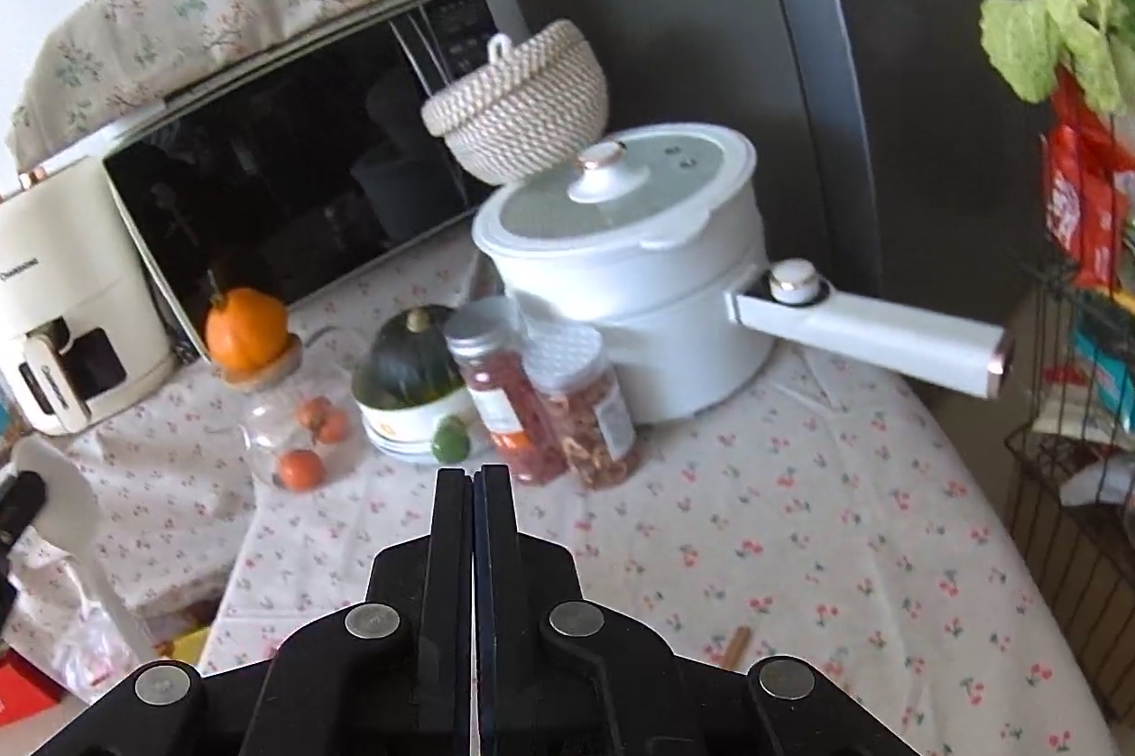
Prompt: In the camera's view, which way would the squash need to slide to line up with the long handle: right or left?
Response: Right.

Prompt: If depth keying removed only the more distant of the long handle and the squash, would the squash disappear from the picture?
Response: Yes.

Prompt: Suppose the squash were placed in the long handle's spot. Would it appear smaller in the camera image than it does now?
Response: No.

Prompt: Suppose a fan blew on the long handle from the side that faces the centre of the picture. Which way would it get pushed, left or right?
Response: Right.

